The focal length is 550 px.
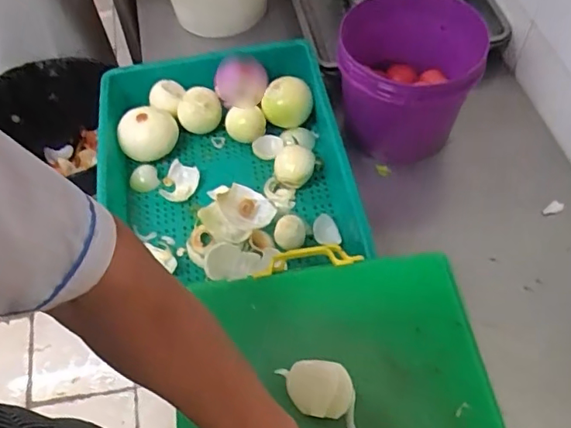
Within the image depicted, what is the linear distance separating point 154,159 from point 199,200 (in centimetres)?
11.2

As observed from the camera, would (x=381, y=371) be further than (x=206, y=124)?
No

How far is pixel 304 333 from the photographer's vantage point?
26.13 inches

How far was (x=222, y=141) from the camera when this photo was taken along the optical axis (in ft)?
3.137

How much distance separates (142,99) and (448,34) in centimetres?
51.4

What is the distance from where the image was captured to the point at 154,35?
3.991 feet

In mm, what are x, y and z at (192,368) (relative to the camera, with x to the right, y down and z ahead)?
(-75, 125, 441)

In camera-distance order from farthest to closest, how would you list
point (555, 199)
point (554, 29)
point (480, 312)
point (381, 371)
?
point (554, 29) → point (555, 199) → point (480, 312) → point (381, 371)

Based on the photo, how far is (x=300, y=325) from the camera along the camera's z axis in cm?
66.9

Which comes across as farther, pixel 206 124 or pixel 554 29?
pixel 554 29

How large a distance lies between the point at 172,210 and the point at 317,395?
426mm

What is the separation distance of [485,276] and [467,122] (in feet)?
0.821

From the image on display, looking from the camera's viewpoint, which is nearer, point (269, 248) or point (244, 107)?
point (269, 248)

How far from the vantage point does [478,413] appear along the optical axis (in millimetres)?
612

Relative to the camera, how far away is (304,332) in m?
0.665

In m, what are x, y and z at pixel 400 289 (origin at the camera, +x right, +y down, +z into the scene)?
(0.141, 0.093, 0.689)

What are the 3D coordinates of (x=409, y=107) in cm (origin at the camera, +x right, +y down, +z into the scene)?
(18.0, -15.4, 82.4)

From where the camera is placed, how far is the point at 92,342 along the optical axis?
0.445 meters

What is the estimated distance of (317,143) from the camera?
0.939m

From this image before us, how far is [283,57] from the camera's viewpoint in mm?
949

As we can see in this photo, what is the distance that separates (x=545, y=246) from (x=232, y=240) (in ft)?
1.558

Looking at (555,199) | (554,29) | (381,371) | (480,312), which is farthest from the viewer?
(554,29)

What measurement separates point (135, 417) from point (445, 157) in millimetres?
1019
